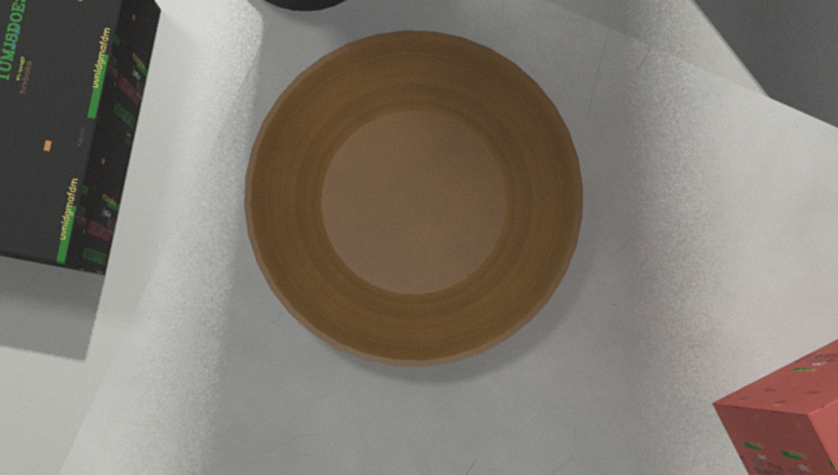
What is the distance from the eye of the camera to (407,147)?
0.640 metres

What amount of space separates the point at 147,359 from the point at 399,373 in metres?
0.120

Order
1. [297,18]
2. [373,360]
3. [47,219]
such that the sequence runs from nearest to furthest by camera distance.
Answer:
[47,219] < [373,360] < [297,18]

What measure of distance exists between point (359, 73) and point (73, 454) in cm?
22.5

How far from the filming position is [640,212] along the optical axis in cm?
64.1

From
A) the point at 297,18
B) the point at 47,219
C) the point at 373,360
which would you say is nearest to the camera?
the point at 47,219

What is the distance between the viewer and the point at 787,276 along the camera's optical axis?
638 millimetres

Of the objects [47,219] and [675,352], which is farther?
[675,352]

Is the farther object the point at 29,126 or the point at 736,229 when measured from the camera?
the point at 736,229

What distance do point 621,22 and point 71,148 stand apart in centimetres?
26.9

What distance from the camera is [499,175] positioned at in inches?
25.14

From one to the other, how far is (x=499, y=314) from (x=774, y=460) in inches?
5.46

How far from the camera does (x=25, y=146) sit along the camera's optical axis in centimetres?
56.9

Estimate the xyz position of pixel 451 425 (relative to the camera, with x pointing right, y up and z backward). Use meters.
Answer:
(0.015, -0.089, -0.631)

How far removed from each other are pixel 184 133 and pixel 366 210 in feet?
0.316

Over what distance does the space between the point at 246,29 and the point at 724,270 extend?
25.9 centimetres

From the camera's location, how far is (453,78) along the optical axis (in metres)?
0.633

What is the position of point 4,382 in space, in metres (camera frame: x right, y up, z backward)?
(-0.197, -0.069, -0.633)

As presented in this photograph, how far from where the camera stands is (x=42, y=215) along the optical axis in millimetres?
566

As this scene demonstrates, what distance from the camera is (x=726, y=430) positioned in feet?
2.062

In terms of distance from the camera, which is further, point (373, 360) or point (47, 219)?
point (373, 360)

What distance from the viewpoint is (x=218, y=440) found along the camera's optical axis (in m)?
0.630

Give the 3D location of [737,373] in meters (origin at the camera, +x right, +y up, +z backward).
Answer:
(0.152, -0.065, -0.634)
